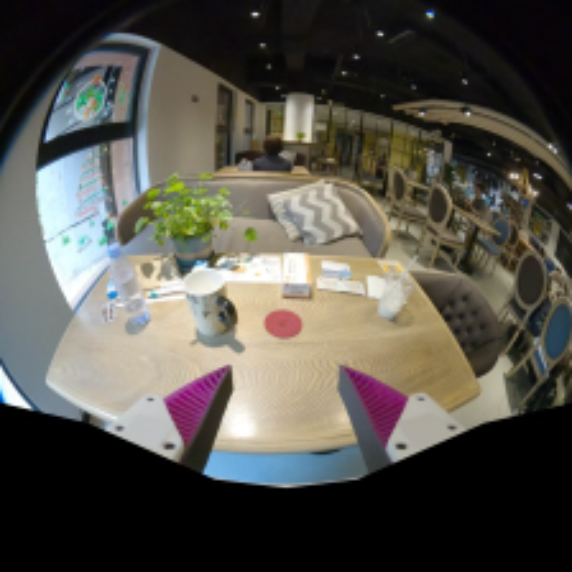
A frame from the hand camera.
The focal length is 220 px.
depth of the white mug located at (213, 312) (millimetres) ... 429
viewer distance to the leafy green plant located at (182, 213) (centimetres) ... 57
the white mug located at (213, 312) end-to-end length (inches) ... 5
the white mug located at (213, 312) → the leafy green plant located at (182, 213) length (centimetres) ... 33
